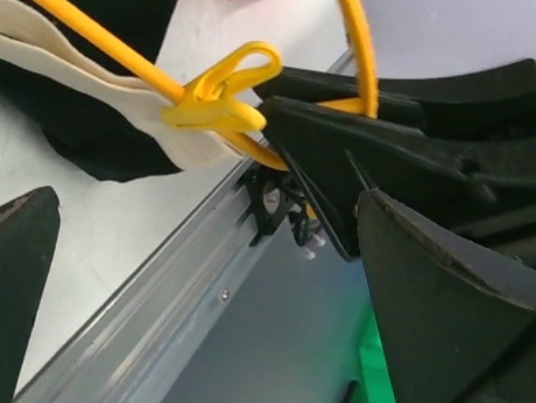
1. How far to go forward till I'm level with the yellow clip located at (x=222, y=92)?
0.057 metres
